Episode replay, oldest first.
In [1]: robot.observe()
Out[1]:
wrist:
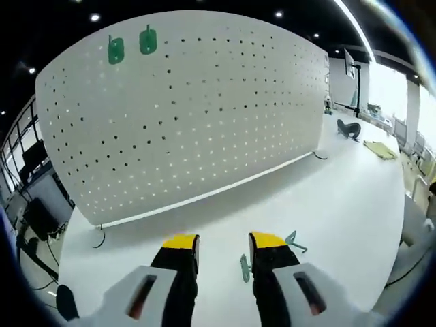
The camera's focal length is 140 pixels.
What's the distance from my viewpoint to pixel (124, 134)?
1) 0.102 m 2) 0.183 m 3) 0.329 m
2
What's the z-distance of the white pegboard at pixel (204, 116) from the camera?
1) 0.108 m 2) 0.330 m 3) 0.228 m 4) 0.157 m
3
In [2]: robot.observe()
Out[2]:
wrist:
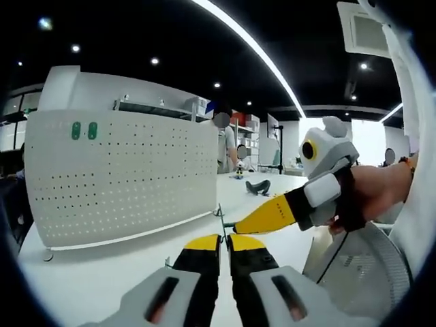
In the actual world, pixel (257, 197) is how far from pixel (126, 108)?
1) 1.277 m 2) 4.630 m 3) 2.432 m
3
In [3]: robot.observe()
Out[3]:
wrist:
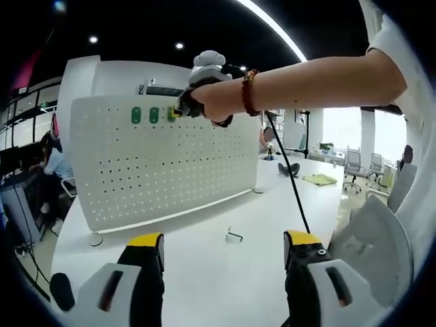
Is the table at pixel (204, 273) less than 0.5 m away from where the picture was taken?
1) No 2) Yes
2
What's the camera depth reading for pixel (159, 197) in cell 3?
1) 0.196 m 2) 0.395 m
2
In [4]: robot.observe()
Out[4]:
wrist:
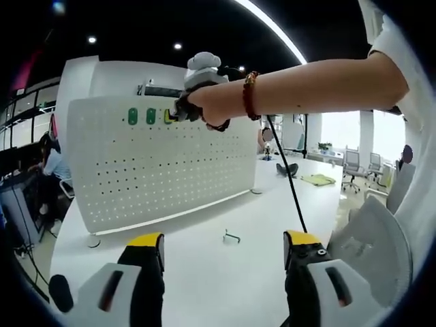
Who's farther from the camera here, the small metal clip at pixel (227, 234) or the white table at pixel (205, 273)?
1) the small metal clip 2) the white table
1
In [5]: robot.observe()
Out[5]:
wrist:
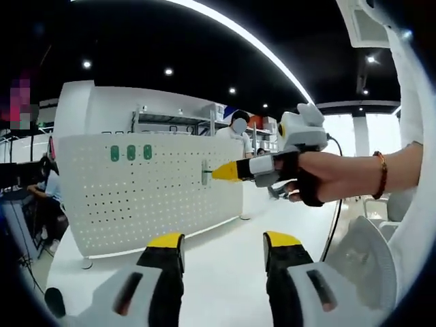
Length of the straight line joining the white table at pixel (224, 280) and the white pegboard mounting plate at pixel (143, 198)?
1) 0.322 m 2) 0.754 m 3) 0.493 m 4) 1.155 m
1
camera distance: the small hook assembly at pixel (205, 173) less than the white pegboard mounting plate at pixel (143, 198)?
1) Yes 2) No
1
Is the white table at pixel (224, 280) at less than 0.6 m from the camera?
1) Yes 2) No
1
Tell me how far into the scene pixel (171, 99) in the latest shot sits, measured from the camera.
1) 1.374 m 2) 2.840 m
2
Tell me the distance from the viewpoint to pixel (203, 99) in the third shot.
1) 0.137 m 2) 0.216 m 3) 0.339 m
2
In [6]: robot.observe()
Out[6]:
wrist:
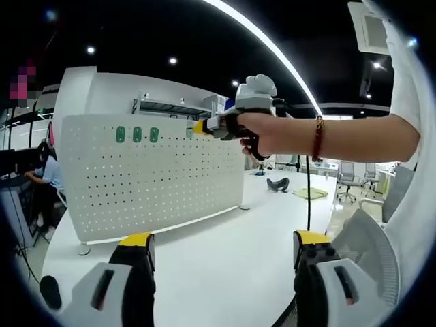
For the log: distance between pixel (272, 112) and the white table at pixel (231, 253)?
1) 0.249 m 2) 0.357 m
2
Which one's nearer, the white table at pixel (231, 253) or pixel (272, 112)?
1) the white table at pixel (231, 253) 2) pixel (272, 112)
2
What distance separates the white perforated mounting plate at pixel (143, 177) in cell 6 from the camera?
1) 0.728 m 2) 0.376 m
2
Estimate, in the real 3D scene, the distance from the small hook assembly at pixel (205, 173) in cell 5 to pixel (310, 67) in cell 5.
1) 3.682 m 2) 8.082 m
1
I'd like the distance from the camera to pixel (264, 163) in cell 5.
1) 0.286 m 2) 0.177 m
2
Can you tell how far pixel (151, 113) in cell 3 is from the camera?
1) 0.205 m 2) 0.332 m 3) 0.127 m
2
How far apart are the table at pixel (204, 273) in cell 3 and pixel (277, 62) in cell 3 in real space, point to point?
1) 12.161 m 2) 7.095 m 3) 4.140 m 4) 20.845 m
3
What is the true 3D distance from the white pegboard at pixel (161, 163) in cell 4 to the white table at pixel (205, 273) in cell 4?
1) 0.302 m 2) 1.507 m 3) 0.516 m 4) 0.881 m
1
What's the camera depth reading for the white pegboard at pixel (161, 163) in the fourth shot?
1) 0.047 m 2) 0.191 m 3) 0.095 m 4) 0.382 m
4
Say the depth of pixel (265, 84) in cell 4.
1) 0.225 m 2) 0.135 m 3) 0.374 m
2
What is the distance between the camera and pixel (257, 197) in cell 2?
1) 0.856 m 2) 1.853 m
1
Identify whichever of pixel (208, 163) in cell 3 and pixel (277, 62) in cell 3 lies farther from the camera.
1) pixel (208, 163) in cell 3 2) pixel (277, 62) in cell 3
2
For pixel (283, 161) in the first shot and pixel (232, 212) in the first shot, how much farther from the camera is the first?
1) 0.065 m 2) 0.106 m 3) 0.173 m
2
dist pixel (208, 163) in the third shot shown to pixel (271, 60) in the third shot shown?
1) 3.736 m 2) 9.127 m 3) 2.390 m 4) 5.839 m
1
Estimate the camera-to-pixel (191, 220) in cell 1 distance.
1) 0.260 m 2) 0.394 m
1
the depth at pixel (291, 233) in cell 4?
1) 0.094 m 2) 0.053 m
1
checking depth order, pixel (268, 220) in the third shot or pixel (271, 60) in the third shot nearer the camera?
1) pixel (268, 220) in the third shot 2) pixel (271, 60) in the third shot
1
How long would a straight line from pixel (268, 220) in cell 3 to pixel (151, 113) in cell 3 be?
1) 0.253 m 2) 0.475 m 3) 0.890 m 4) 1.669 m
2
